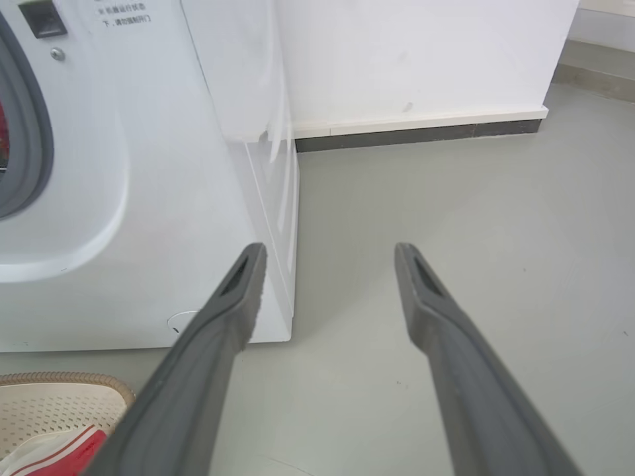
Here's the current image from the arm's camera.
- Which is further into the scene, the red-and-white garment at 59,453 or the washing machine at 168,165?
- The red-and-white garment
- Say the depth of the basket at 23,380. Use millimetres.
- 388 millimeters
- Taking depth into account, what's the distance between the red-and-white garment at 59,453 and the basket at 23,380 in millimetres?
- 104 millimeters
